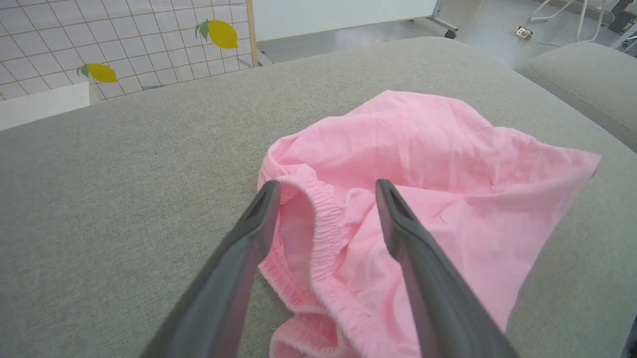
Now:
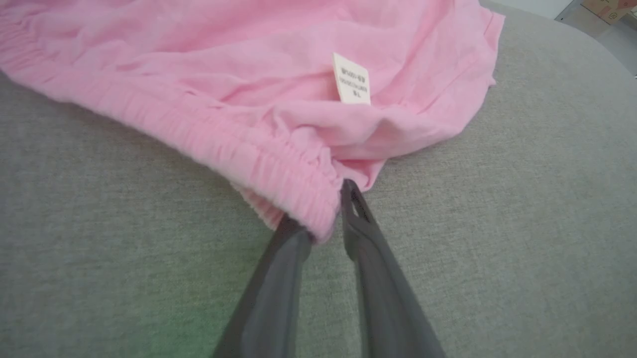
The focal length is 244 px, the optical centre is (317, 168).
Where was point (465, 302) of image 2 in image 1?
out of view
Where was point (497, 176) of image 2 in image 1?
hidden
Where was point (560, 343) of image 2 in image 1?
out of view
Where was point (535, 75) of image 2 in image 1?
hidden
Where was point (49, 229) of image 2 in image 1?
out of view
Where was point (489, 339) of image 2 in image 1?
out of view
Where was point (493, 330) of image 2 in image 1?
out of view
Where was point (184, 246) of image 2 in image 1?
out of view
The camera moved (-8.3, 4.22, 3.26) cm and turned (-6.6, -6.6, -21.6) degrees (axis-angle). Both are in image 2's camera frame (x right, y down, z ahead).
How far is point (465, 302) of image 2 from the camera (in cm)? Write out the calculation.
Match in image 1: out of view, so can't triangulate
Depth ≈ 11.6 cm
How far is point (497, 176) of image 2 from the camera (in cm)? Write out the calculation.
Match in image 1: hidden, so can't triangulate
Depth ≈ 15.8 cm
